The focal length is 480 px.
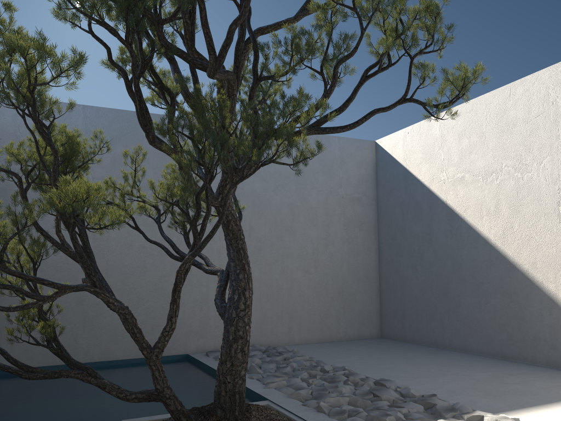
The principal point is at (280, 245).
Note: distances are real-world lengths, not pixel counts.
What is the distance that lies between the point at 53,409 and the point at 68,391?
1.79 feet

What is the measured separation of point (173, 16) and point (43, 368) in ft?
13.8

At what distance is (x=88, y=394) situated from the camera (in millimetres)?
3897

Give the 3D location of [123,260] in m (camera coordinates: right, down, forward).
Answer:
(-1.72, 0.16, 5.31)

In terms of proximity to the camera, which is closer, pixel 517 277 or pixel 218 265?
pixel 517 277

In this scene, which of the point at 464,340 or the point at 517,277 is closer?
the point at 517,277

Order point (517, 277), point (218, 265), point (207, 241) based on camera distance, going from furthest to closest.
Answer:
point (218, 265), point (517, 277), point (207, 241)

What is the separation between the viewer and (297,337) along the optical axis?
20.2 ft

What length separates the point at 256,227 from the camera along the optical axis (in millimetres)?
6000

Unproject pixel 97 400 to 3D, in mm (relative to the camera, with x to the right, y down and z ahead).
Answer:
(-1394, 1180, 3698)

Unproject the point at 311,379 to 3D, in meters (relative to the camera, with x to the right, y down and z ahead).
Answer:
(0.26, 1.10, 3.99)

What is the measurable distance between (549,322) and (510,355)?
57 centimetres

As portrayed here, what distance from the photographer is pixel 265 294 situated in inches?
236

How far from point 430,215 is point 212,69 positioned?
4357mm

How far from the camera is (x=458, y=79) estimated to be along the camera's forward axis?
2.14 metres

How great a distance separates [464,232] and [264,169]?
2.49 metres

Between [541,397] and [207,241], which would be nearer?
[207,241]

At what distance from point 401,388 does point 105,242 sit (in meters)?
3.41

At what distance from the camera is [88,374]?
2531mm

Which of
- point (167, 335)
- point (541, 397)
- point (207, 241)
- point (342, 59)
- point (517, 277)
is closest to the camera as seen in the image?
point (342, 59)

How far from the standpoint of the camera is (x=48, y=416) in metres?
3.29

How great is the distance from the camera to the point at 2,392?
158 inches

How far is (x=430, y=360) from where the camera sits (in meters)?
4.85
